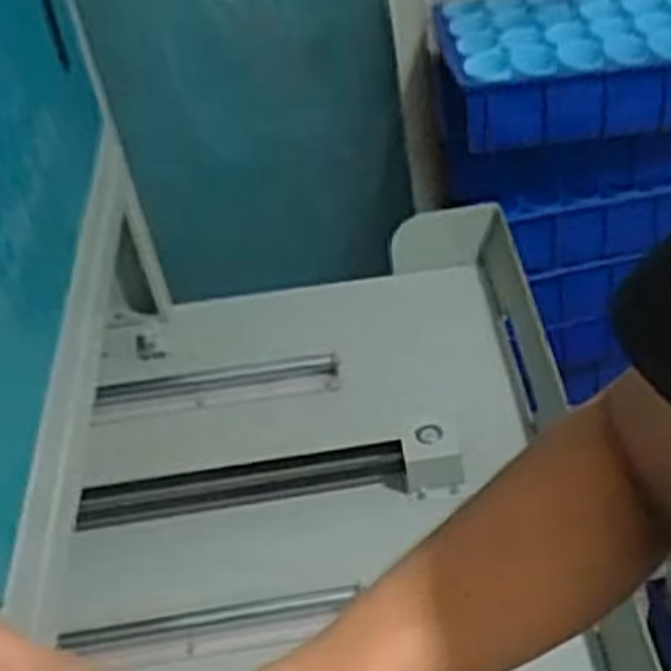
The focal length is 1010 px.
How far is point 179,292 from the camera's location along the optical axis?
1.81m

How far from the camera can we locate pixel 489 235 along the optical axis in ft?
4.36

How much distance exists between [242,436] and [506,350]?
328 mm

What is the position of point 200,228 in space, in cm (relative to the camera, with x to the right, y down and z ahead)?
(-21.4, -16.8, 178.5)

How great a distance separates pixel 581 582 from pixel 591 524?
2.4 centimetres

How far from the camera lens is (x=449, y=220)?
1310mm

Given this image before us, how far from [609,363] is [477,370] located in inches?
24.48

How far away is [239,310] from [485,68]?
45.5 cm

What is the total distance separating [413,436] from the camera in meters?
1.04

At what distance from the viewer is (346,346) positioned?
1211 millimetres

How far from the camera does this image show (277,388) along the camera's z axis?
1185 millimetres

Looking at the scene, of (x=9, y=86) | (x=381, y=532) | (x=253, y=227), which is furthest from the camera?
(x=253, y=227)

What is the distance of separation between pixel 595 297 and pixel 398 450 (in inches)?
27.26

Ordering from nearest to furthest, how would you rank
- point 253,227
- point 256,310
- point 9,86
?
point 9,86, point 256,310, point 253,227

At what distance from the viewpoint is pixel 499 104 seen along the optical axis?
140.0 cm

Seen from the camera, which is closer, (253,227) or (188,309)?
(188,309)

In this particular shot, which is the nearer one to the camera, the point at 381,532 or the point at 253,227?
the point at 381,532

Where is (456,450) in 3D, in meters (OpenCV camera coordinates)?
(0.124, 0.118, 1.025)

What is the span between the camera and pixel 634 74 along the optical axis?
140.7 centimetres

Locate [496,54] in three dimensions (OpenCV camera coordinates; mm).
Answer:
(219, -365, 1397)

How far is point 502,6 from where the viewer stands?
1.54 m

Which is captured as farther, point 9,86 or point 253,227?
point 253,227

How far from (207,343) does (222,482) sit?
0.786ft
